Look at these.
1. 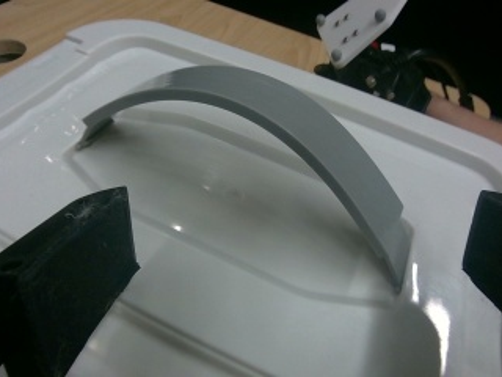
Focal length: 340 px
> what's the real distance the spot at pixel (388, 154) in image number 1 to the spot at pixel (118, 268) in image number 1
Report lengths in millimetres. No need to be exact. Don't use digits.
One hundred thirty-nine millimetres
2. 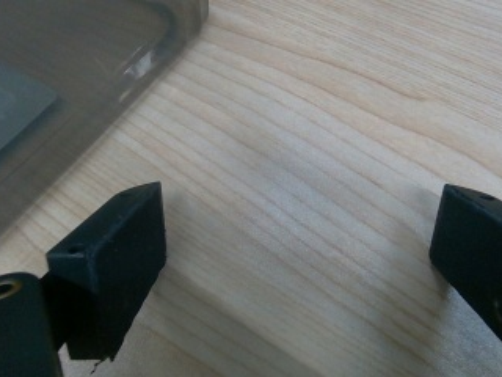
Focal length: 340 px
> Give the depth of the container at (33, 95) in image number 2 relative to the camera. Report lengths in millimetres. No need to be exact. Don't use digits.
One hundred thirty-four millimetres
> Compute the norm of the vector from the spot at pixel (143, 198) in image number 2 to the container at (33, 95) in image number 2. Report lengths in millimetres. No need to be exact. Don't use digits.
Eighty-eight millimetres
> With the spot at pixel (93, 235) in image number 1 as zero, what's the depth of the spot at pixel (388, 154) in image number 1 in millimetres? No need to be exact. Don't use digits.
Ninety-nine millimetres
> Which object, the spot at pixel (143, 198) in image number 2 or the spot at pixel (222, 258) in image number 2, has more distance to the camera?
The spot at pixel (222, 258) in image number 2
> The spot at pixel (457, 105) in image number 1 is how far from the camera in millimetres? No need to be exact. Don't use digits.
Two hundred seventy millimetres
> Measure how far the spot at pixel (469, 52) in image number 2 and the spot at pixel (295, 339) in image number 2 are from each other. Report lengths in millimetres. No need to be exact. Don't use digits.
One hundred thirty-three millimetres
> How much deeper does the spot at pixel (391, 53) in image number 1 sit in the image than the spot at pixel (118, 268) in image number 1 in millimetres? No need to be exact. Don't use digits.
One hundred thirty-four millimetres
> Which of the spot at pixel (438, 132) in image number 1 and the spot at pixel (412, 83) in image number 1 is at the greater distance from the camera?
The spot at pixel (412, 83) in image number 1
